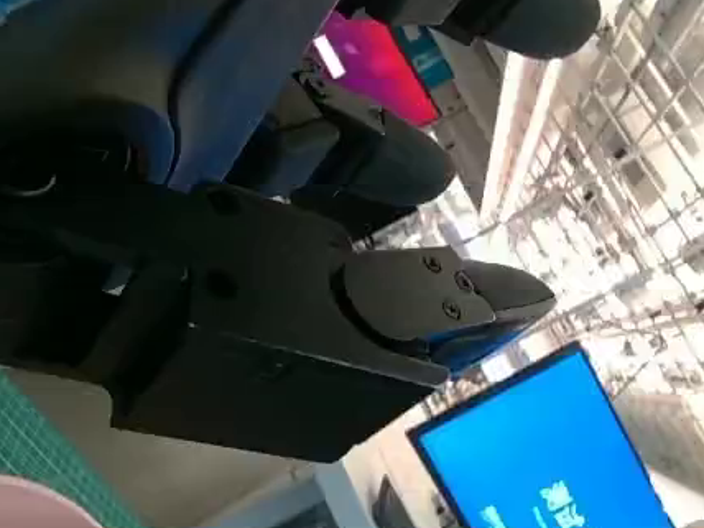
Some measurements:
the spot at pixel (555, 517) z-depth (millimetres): 1141
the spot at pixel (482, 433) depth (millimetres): 1103
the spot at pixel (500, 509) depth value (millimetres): 1131
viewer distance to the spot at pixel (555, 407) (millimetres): 1113
